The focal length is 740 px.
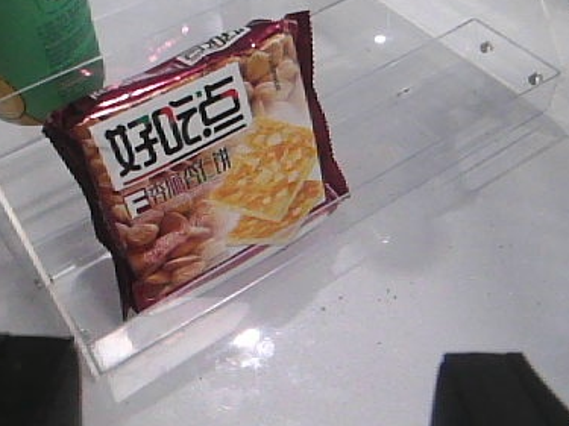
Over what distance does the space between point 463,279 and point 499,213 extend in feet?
0.189

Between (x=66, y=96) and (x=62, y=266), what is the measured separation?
4.82 inches

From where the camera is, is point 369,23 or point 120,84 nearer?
point 120,84

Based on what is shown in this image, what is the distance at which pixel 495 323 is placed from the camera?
40.6 cm

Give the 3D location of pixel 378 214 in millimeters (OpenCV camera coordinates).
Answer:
(58, 1, 458)

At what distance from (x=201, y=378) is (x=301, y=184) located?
119 mm

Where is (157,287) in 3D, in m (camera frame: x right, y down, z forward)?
(-0.068, 0.039, 0.392)

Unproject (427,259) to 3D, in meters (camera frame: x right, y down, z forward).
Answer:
(0.083, 0.027, 0.435)

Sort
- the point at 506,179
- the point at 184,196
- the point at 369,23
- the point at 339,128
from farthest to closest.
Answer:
the point at 369,23
the point at 339,128
the point at 506,179
the point at 184,196

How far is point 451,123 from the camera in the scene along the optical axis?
1.674 ft

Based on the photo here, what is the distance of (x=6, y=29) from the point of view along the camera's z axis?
32.7cm

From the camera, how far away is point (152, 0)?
604mm

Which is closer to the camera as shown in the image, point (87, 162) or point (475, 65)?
point (87, 162)

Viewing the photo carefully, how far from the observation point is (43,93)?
1.158 ft

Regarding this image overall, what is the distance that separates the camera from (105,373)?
0.391m

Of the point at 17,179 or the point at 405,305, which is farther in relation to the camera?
the point at 17,179

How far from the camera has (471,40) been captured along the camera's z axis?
569 millimetres

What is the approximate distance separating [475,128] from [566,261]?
0.118 meters

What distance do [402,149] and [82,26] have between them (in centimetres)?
22.9

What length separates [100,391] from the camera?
384 millimetres

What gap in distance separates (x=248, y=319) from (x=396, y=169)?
14.7cm

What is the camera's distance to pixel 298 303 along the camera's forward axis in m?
0.417

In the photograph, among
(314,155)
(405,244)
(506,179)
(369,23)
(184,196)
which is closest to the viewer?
(184,196)
